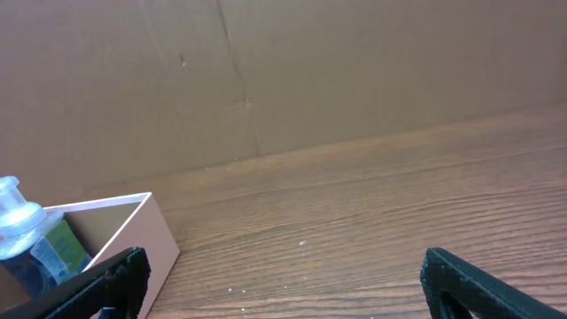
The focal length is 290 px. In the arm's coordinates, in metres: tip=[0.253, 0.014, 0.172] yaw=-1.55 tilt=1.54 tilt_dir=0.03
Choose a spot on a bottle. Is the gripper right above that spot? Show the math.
Bottle: pixel (44, 256)
Going straight down, the gripper lands: below the image
Gap right in the image ≈ -0.311 m
Gap up in the image ≈ 0.179 m
Image right, in the arm's axes = (cos(yaw), sin(yaw)) = (cos(-1.55), sin(-1.55)) = (0.021, -1.000)
Image up, in the arm's axes = (-sin(yaw), cos(yaw)) = (1.000, 0.021)
Move = gap right × image right + gap up × image up = -0.311 × (0.021, -1.000) + 0.179 × (1.000, 0.021) = (0.172, 0.315) m
Goal = tip + move = (0.253, 0.014) + (0.172, 0.315) = (0.425, 0.329) m
Length of the move = √(0.172² + 0.315²) = 0.359 m
Lined up (within 0.02 m)? 0.359 ≥ 0.02, so no
